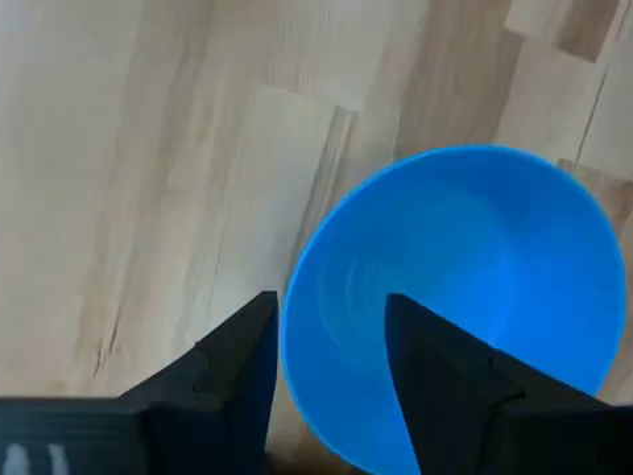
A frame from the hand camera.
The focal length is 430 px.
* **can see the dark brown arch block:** No.
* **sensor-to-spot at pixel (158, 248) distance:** 167 millimetres.
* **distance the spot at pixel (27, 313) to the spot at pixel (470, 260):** 180 millimetres.
